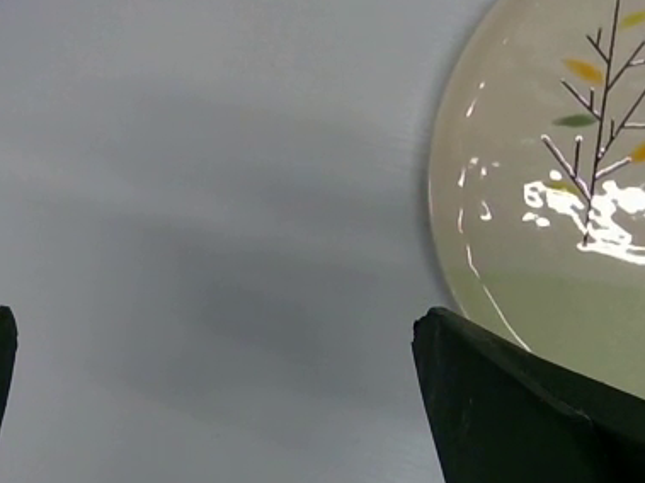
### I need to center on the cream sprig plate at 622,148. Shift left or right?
Easy: right.

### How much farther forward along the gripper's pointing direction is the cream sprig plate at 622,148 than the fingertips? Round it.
10 cm forward.

